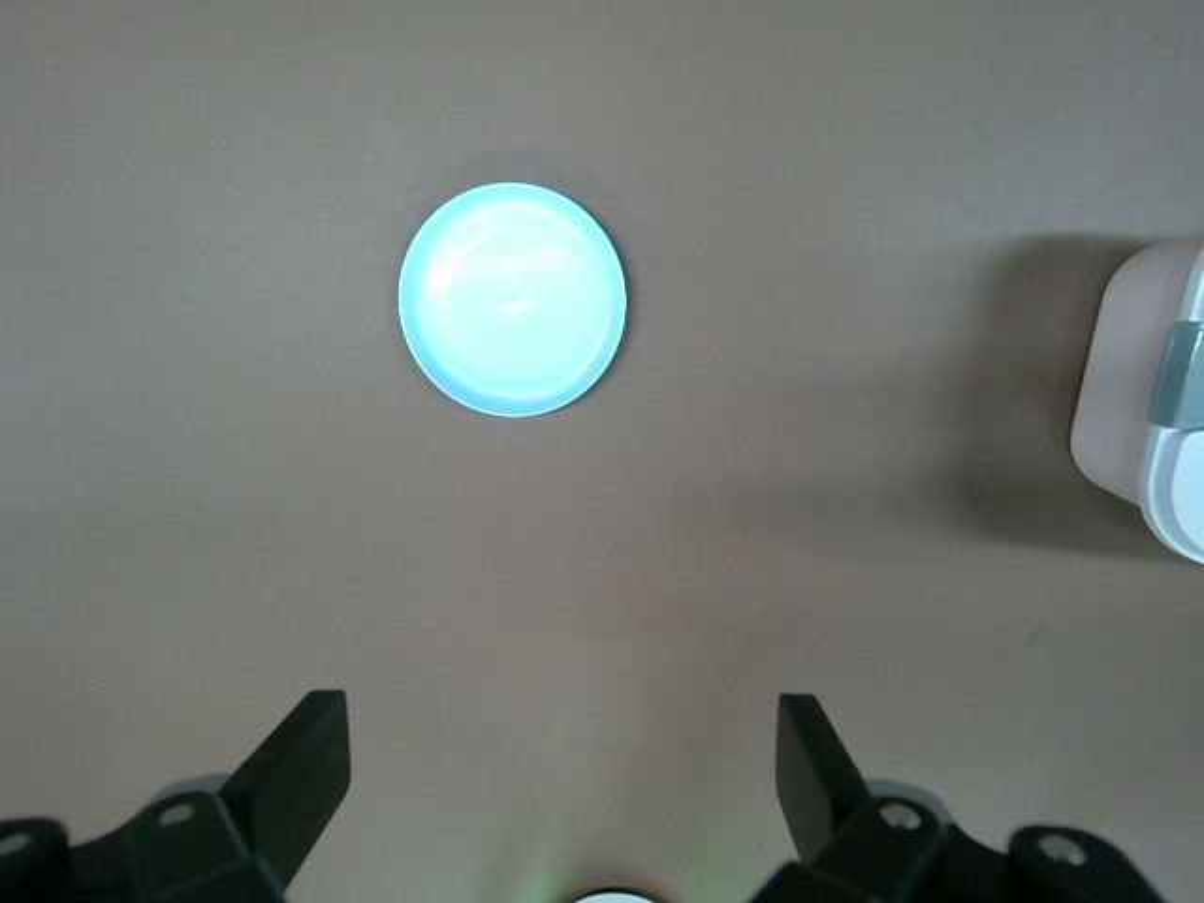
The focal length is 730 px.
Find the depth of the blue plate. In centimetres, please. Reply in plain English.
59.3 centimeters.
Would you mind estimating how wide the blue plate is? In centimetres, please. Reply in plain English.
Around 18.3 centimeters across.
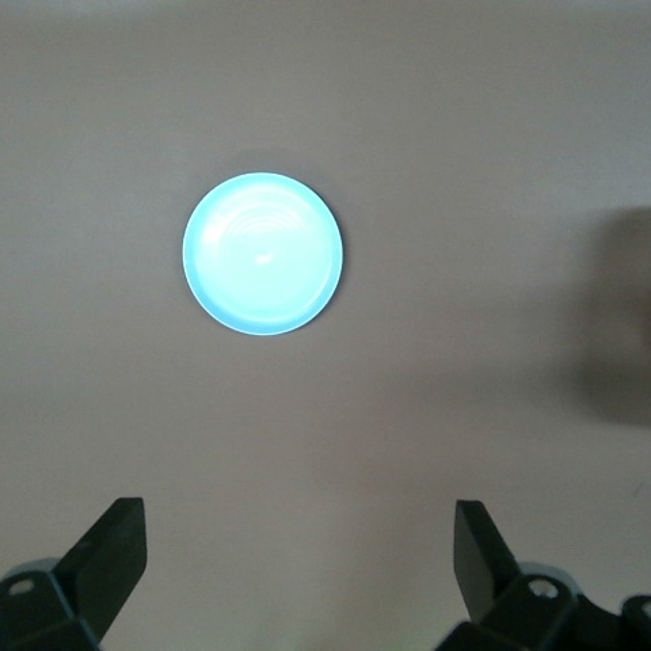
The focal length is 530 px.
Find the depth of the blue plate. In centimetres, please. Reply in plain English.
61.0 centimeters.
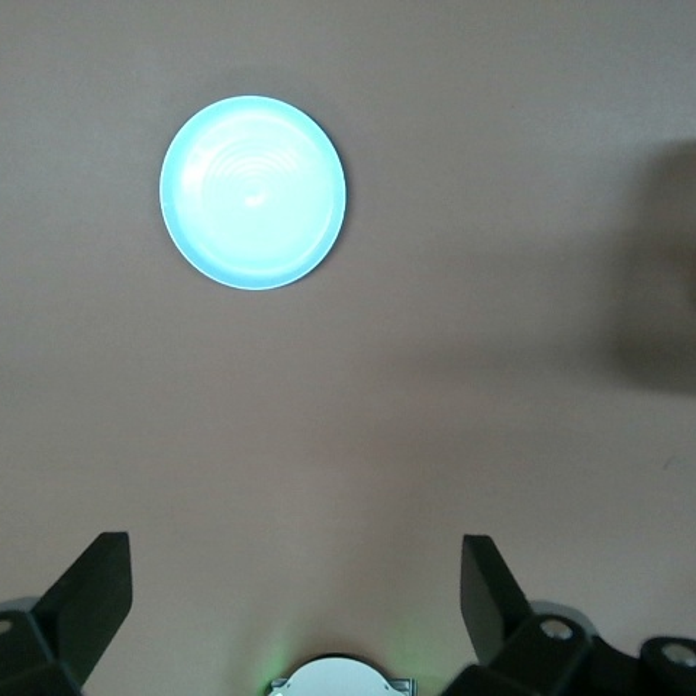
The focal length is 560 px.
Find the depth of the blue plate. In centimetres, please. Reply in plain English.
55.7 centimeters.
